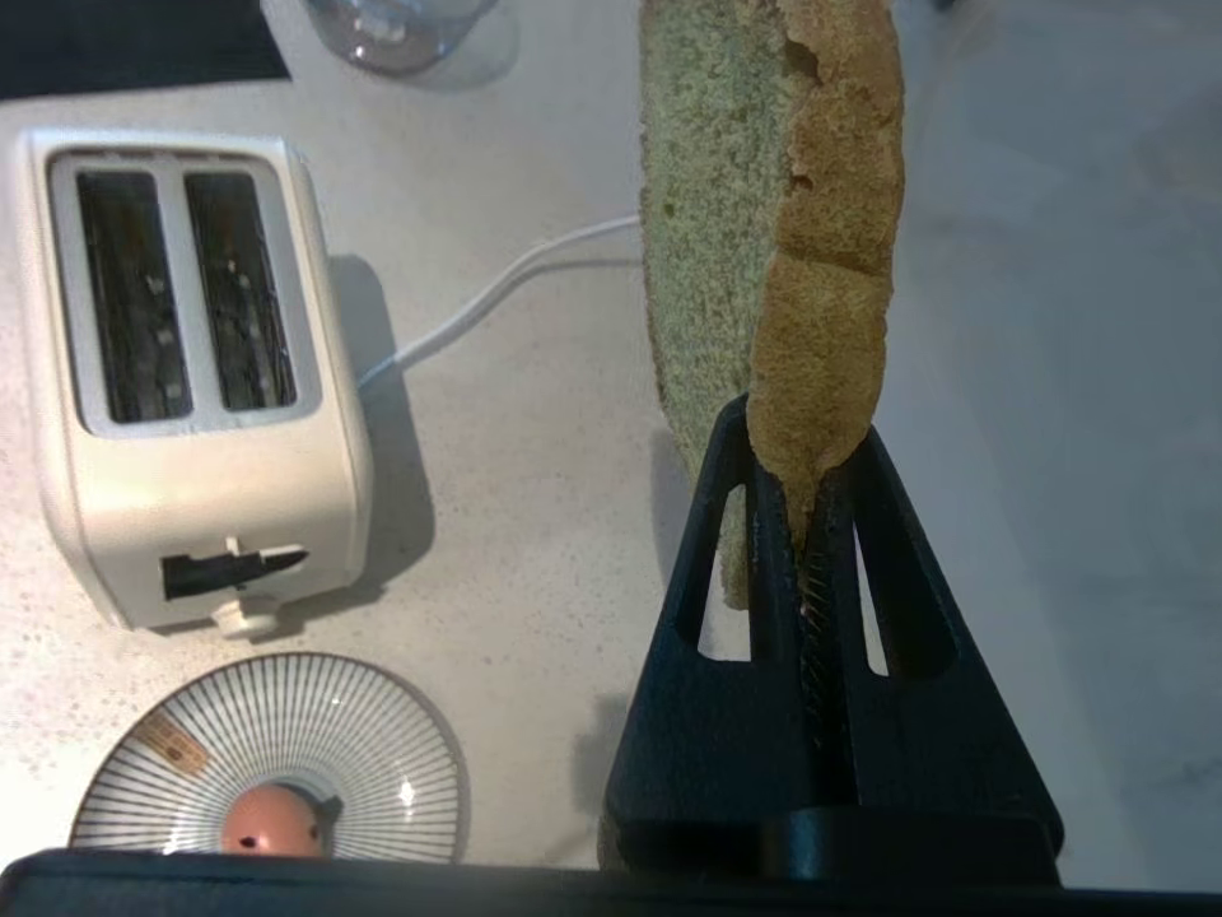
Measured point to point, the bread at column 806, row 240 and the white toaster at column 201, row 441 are 36.3 cm apart.
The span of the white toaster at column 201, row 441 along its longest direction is 25.1 cm.
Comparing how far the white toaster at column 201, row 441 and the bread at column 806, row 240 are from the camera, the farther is the white toaster.
